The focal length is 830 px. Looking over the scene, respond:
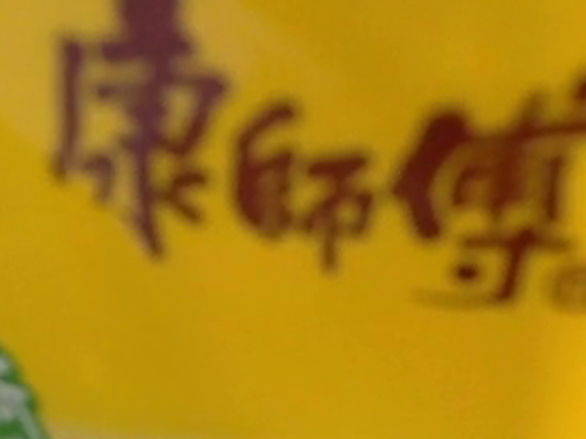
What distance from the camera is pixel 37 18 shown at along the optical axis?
4.8cm

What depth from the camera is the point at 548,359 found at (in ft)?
0.151

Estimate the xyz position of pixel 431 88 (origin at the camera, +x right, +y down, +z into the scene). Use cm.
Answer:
(0.7, -0.7, 4.4)

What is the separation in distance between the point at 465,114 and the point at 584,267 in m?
0.011

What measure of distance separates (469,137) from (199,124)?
0.048ft

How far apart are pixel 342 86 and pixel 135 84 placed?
0.011 m

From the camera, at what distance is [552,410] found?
0.047m

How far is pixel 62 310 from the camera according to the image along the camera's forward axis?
0.174 ft

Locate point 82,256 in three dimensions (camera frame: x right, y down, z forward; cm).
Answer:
(-1.3, 0.2, 5.1)

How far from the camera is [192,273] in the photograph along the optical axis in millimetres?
49

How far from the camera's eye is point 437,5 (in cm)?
4.3

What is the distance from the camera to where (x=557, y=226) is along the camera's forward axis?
4.4cm

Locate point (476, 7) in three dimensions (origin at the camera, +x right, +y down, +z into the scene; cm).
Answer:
(0.9, -1.1, 4.3)

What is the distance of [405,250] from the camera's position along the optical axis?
0.151 ft

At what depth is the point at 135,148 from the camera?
0.048m
